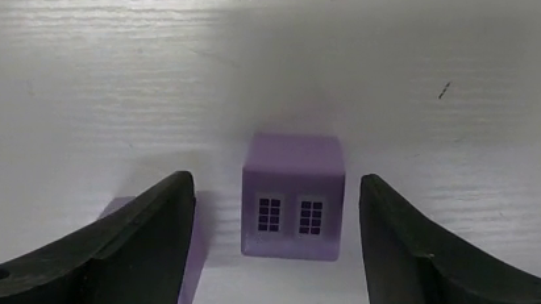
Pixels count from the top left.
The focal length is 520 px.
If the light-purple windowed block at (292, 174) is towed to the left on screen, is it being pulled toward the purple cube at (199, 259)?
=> Yes.
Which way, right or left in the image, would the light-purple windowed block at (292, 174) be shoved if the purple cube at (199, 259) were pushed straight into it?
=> Right.
